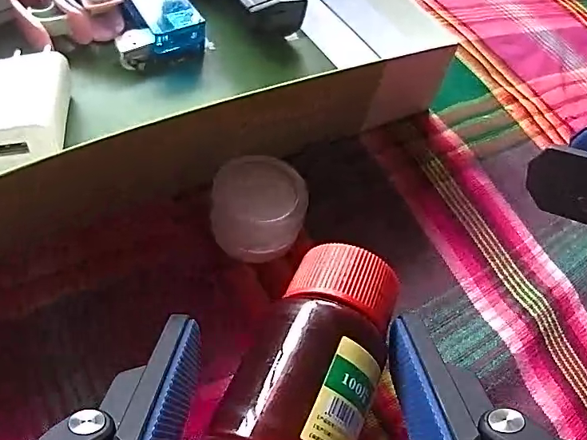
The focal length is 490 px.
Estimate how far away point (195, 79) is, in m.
0.18
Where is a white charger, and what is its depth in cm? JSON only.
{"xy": [17, 112], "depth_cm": 13.7}
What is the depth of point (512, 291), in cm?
14.9
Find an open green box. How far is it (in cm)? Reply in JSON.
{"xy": [101, 176], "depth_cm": 12.6}
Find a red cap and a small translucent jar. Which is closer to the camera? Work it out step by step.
Red cap: at (345, 280), depth ~ 11.3 cm
Small translucent jar: at (259, 208), depth ~ 13.4 cm
Depths: 11.3 < 13.4
Answer: red cap
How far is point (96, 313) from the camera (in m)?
0.13
